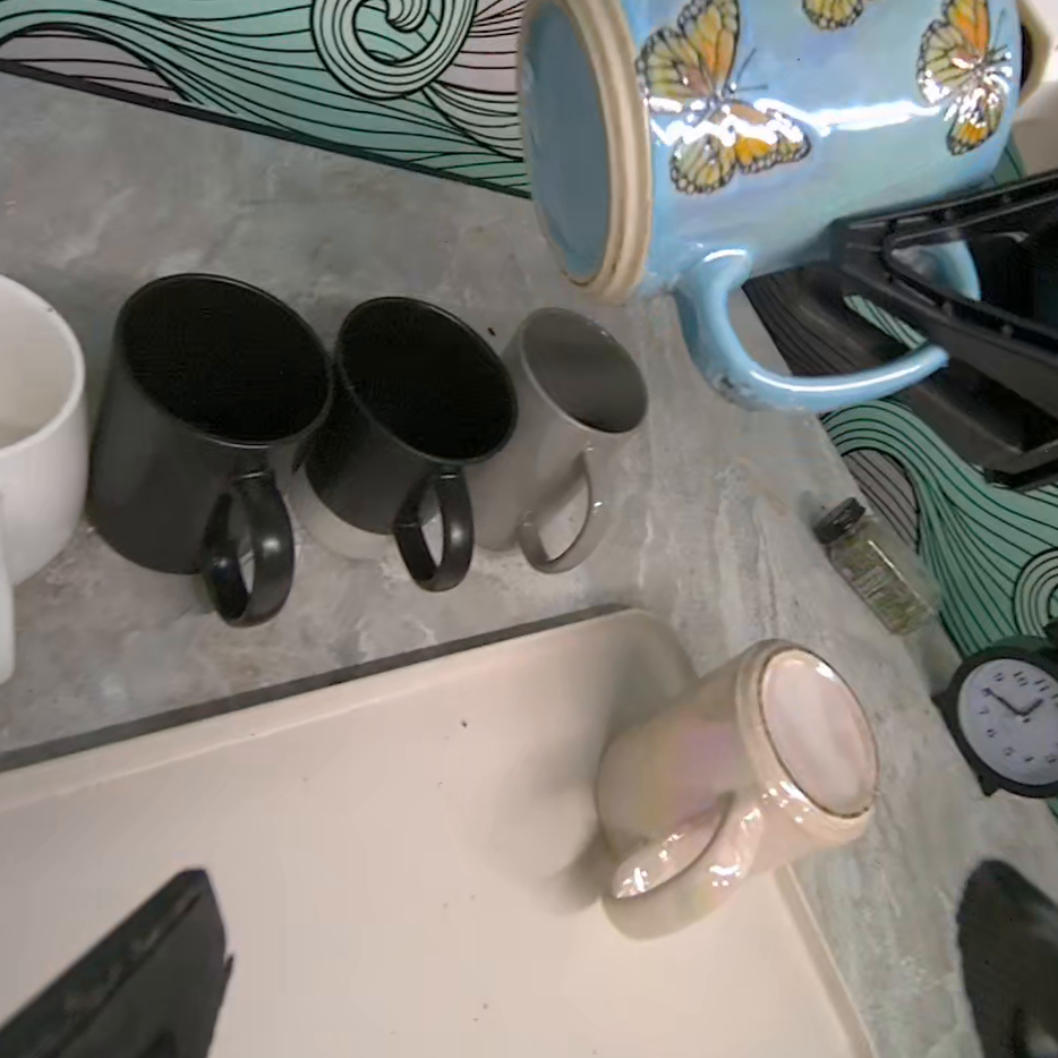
- Estimate how far from the lens the pink mug is. In millimeters, please.
- 318 millimeters
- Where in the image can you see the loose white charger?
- loose white charger not visible
- What's the distance to the clock from the camera position? In millimeters, please.
- 571 millimeters
- Locate the beige tray and estimate the distance from the camera (millimeters).
- x=282, y=882, 296 millimeters
- Locate a blue butterfly mug and estimate the distance from the camera (millimeters).
- x=788, y=104, 180 millimeters
